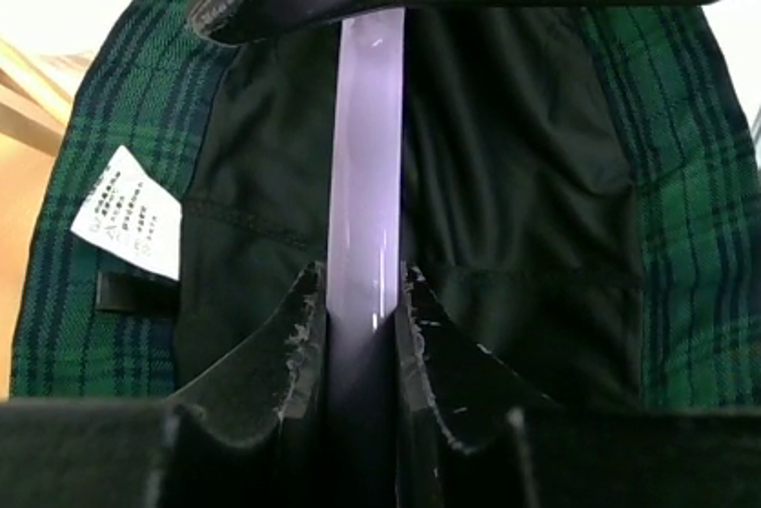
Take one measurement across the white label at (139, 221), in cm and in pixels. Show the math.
Physical span ≈ 2.3 cm
Edges: (120, 255), (161, 187)
Span in the image = sqrt((161 - 120)^2 + (255 - 187)^2) = 79 px
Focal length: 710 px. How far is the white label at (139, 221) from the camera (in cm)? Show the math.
Distance from the camera = focal length * physical span / span in the image = 710 * 2.3 / 79 = 20.7 cm
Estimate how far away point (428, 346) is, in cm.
9.7
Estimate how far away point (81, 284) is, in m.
0.196
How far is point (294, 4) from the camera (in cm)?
10.5
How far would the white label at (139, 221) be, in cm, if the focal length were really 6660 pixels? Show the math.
Distance from the camera = focal length * physical span / span in the image = 6660 * 2.3 / 79 = 193.9 cm
